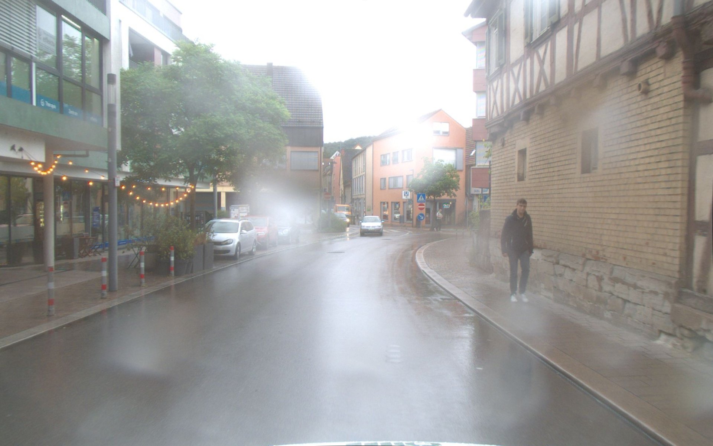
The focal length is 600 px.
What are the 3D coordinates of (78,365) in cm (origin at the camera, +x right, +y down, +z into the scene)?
(-546, 267, 1153)

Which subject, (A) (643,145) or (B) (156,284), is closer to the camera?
(A) (643,145)

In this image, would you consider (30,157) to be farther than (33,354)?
Yes

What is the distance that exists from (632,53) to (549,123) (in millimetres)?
3487

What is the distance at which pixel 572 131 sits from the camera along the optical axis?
1029 cm

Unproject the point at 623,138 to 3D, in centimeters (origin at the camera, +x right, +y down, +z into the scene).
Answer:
(366, -108, 841)

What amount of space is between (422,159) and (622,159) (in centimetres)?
5782

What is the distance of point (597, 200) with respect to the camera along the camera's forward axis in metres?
9.26

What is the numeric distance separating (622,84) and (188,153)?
12.3 meters

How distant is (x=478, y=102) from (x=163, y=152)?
2504 centimetres

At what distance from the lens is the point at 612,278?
865 cm

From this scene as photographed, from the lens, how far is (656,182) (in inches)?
296

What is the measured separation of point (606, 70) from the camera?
28.6 ft

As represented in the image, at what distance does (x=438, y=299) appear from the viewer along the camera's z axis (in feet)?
38.2

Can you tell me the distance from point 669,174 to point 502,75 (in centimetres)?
736

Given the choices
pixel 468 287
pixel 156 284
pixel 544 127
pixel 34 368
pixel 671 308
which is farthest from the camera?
pixel 156 284

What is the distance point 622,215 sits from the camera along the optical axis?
8.45 m

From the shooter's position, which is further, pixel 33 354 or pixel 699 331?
pixel 33 354

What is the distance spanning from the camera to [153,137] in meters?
18.0

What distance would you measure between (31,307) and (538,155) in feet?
31.2

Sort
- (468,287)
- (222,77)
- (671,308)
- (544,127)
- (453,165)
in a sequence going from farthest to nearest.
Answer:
(453,165) → (222,77) → (468,287) → (544,127) → (671,308)

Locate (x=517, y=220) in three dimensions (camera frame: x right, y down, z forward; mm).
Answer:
(2806, 26, 10813)

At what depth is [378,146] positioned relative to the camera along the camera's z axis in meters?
77.3
